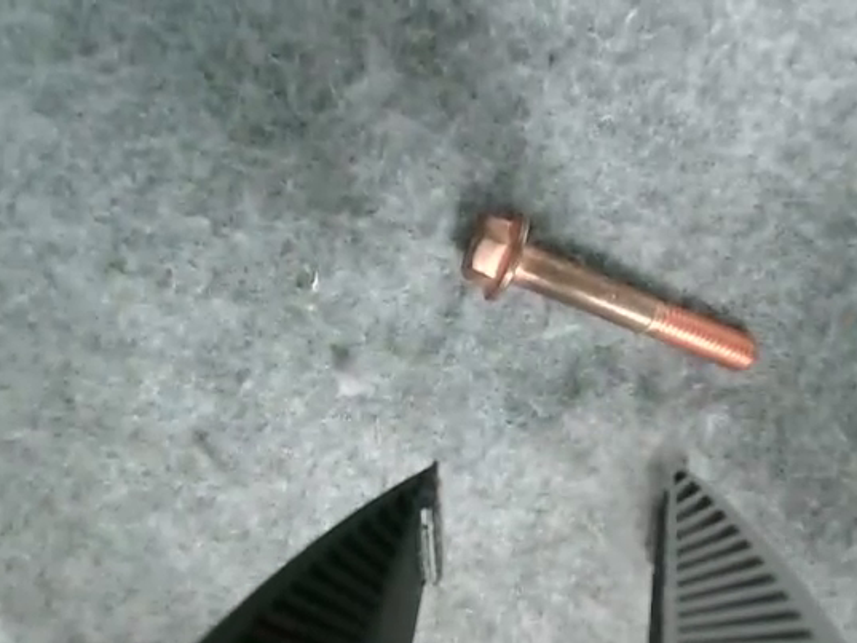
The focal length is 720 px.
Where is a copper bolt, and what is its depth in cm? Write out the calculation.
Location: (607, 299)
Endpoints: (468, 247), (716, 317)
Apparent span = √((716 − 468)² + (317 − 247)²) = 258 px
True span ≈ 6.2 cm
Distance from the camera = focal length × true span / apparent span = 720 × 6.2 / 258 = 17.3 cm
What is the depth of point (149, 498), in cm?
18.0
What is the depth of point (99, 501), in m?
0.179
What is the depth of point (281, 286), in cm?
16.7
